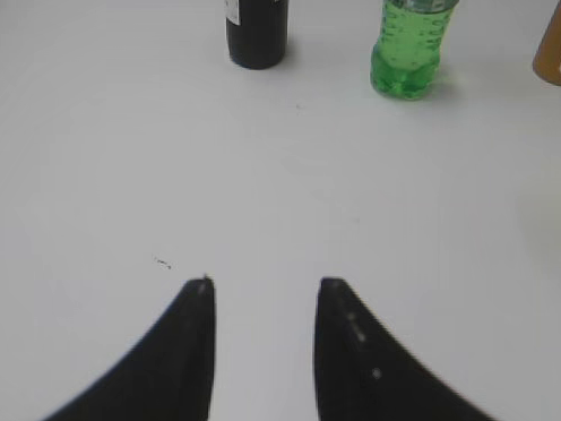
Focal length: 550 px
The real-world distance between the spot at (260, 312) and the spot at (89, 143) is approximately 8.1 inches.
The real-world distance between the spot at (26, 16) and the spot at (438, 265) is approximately 18.4 inches.
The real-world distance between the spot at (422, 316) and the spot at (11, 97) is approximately 15.0 inches.
